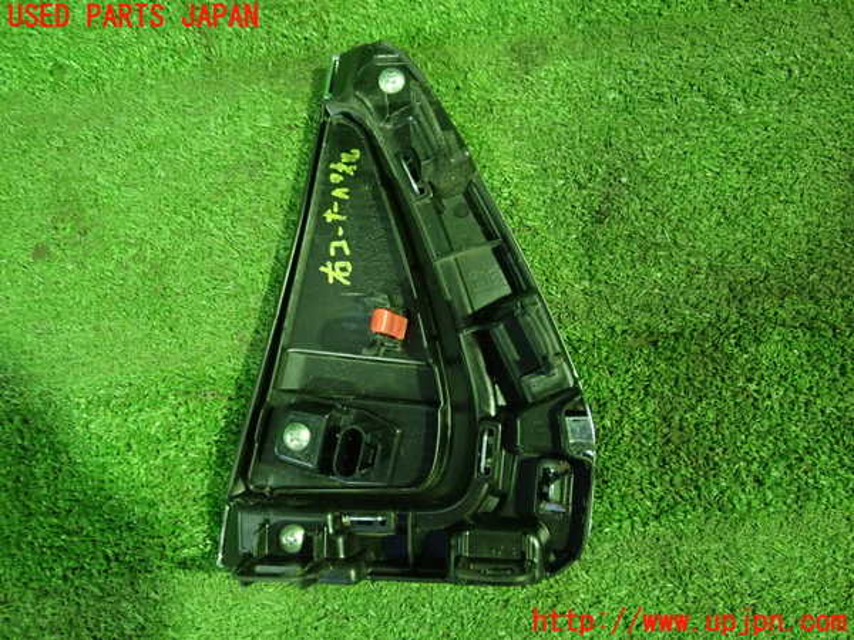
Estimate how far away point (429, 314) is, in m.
0.424
